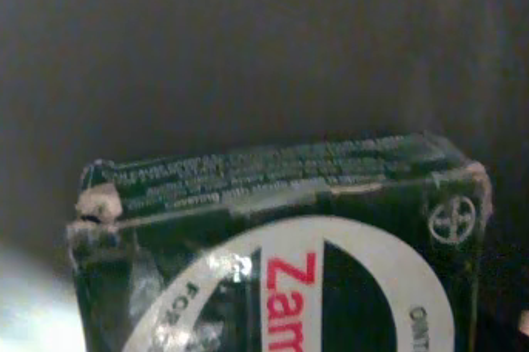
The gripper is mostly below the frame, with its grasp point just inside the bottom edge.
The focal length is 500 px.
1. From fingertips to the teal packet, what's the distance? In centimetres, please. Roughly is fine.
about 3 cm
